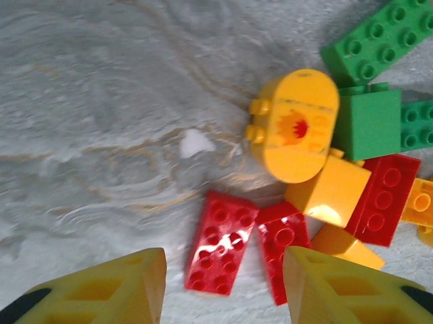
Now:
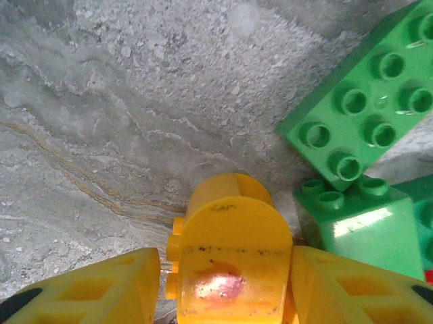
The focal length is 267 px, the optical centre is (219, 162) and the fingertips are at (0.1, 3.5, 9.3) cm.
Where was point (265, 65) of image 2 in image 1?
[320, 8]
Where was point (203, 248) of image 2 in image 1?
[288, 100]
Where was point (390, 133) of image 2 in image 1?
[392, 54]
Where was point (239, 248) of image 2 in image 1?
[309, 104]
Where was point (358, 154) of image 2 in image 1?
[373, 65]
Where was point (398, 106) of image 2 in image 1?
[397, 41]
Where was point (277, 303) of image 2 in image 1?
[324, 145]
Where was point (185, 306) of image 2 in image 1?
[270, 141]
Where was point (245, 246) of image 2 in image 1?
[312, 101]
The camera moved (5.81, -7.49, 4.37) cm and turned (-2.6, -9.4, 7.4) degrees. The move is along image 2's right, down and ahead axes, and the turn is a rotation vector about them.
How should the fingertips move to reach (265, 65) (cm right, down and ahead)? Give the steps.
In image 1: (320, 8)
Lens distortion: small
Corrected for the turn = (320, 8) rotated by (2.6, 9.4, -7.4) degrees = (353, -37)
Disparity in y = -37 - 65 = -102 px
Pixels from centre = -37 - 162 = -199 px
Depth = (focal length * move down - pixels from centre * move ahead) / disparity = (267 * (-7.49) - (-199) * 4.37) / (-102) = (-1999.83 - (-869.63)) / (-102) = -1130.2 / (-102) = 11.1 cm
Right of the camera = (x - centre x) * depth / focal length = (265 - 219) * 11.1 / 267 = 1.9 cm
Down from the camera = (y - centre y) * depth / focal length = (65 - 162) * 11.1 / 267 = -4.0 cm
Offset = (right, down, depth) - fingertips = (1.9, -4.0, 11.1) - (0.1, 3.5, 9.3) = (1.8, -7.5, 1.8) cm
Between the fingers? no
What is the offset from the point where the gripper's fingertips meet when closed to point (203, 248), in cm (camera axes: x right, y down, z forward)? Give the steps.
In image 1: (288, 100)
Lens distortion: small
Corrected for the turn = (288, 100) rotated by (2.6, 9.4, -7.4) degrees = (328, 71)
Disparity in y = 71 - 248 = -177 px
Pixels from centre = 71 - 162 = -91 px
Depth = (focal length * move down - pixels from centre * move ahead) / disparity = (267 * (-7.49) - (-91) * 4.37) / (-177) = (-1999.83 - (-397.67)) / (-177) = -1602.16 / (-177) = 9.1 cm
Right of the camera = (x - centre x) * depth / focal length = (203 - 219) * 9.1 / 267 = -0.5 cm
Down from the camera = (y - centre y) * depth / focal length = (248 - 162) * 9.1 / 267 = 2.9 cm
Offset = (right, down, depth) - fingertips = (-0.5, 2.9, 9.1) - (0.1, 3.5, 9.3) = (-0.6, -0.6, -0.2) cm
Between the fingers? yes
